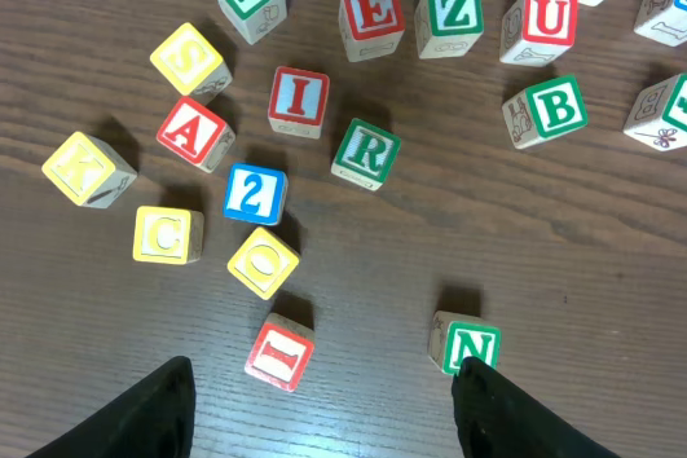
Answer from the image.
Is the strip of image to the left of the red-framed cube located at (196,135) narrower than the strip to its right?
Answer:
yes
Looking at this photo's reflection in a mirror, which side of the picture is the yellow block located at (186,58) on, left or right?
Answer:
right
